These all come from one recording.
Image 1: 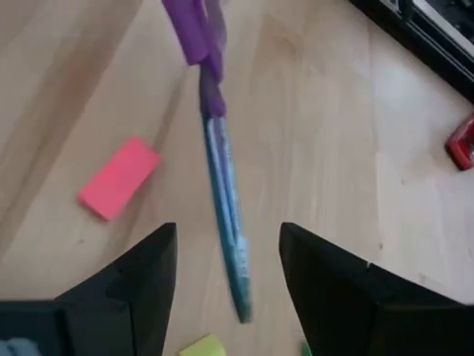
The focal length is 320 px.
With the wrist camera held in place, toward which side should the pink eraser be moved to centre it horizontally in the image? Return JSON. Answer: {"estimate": "right"}
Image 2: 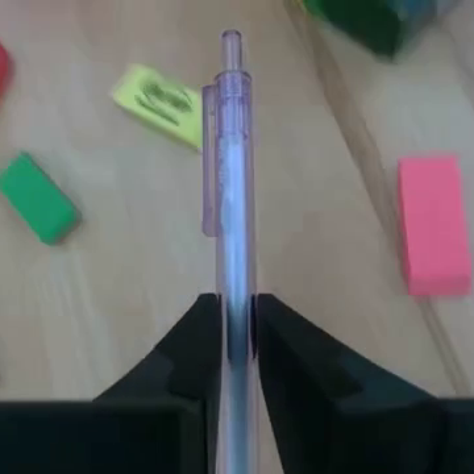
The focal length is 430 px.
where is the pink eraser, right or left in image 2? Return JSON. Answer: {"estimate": "right"}
